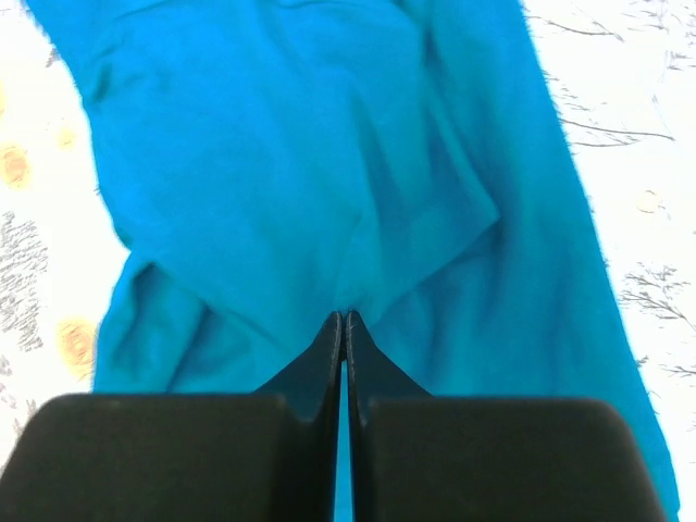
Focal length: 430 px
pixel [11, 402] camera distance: 263 mm
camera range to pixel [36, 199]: 233 mm
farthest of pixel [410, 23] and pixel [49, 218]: pixel [49, 218]
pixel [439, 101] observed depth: 166 mm
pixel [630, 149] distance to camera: 163 mm
